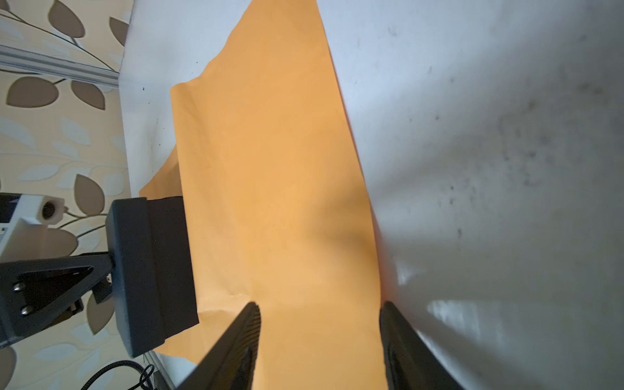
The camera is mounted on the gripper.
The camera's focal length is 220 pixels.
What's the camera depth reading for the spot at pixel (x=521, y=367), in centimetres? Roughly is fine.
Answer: Roughly 7cm from the viewpoint.
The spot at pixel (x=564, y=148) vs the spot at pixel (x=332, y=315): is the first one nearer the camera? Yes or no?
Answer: yes
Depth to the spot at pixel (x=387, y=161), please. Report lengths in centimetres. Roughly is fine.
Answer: About 10cm.
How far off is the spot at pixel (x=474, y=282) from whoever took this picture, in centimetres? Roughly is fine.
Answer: Estimated at 8cm.
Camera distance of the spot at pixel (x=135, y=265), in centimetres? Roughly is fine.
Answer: 21cm.
